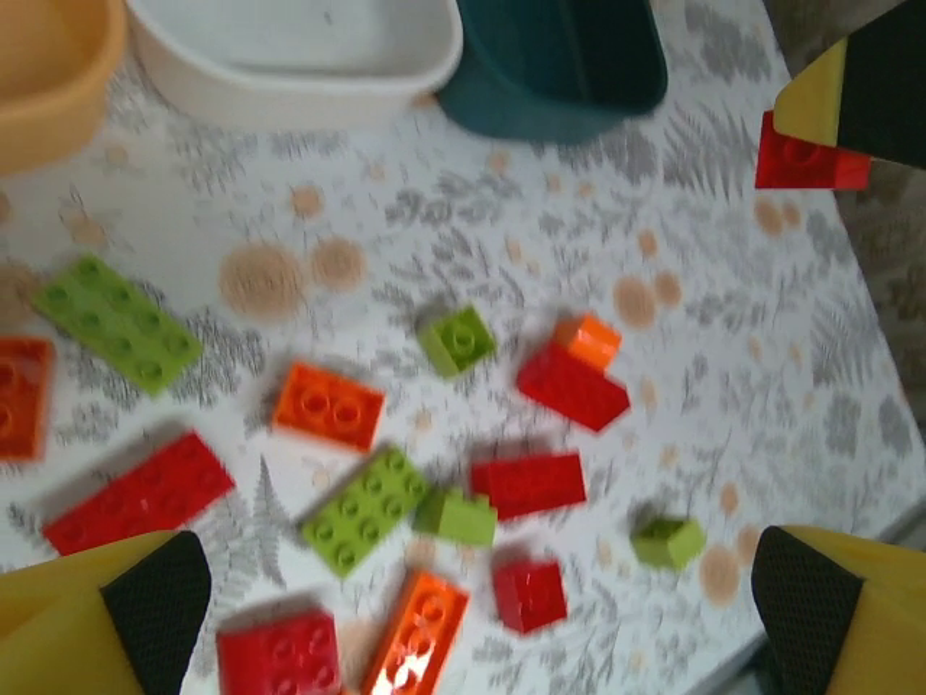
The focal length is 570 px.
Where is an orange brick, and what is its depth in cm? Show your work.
Pixel: (326, 406)
Edge pixels: (283, 393), (377, 420)
Apparent size = sqrt((377 - 283)**2 + (420 - 393)**2) = 98 px
Physical size ~ 4.7 cm
Distance from the camera = focal length * physical size / apparent size = 570 * 4.7 / 98 = 27.3 cm
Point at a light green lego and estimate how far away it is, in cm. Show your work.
Pixel: (91, 303)
Edge pixels: (58, 277), (181, 370)
Apparent size = sqrt((181 - 58)**2 + (370 - 277)**2) = 154 px
Physical size ~ 6.2 cm
Distance from the camera = focal length * physical size / apparent size = 570 * 6.2 / 154 = 22.9 cm
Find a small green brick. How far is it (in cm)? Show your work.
Pixel: (355, 521)
Edge pixels: (319, 554), (413, 466)
Apparent size = sqrt((413 - 319)**2 + (554 - 466)**2) = 129 px
Physical size ~ 6.2 cm
Distance from the camera = focal length * physical size / apparent size = 570 * 6.2 / 129 = 27.4 cm
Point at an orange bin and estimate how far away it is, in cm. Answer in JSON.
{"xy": [62, 47], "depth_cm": 25.8}
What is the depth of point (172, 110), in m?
0.283
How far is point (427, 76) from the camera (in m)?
0.285
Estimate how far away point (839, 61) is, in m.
0.189
